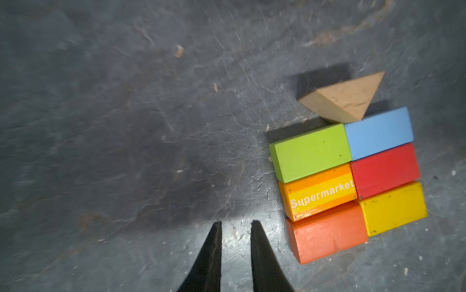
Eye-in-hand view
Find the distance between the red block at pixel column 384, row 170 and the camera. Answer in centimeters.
13.7 cm
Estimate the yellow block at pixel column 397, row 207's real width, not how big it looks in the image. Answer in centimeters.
3.0 cm
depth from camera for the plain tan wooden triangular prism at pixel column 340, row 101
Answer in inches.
4.7 in
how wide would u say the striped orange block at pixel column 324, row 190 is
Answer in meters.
0.028 m
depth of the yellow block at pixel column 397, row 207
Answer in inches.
5.4 in
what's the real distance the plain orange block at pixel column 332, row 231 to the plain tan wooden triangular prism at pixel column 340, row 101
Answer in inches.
3.8 in
